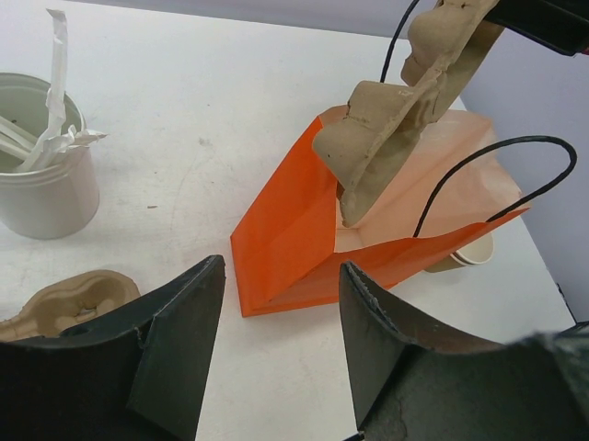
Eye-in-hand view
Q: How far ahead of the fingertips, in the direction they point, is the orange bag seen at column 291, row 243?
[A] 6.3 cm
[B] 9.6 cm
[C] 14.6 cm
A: B
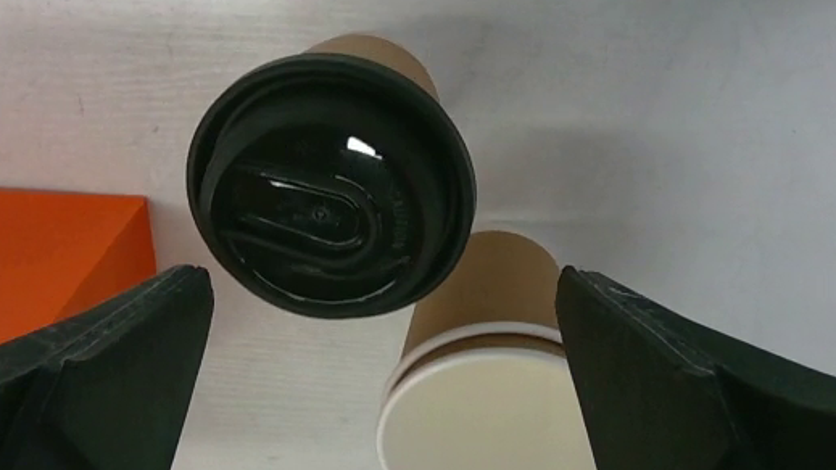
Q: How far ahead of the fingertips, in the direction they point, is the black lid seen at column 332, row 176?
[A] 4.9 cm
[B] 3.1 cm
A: B
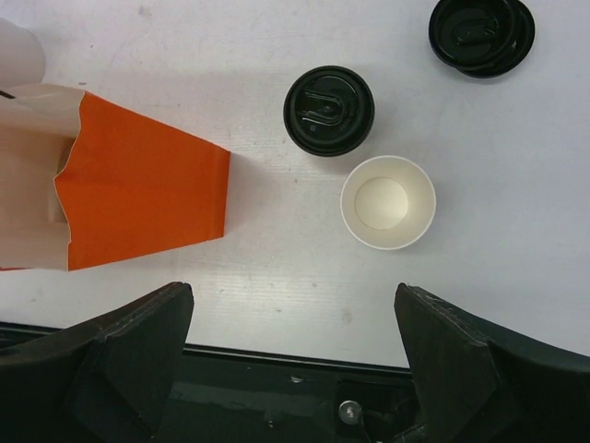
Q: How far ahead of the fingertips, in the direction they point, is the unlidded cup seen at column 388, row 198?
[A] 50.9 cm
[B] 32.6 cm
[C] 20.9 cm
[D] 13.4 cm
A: C
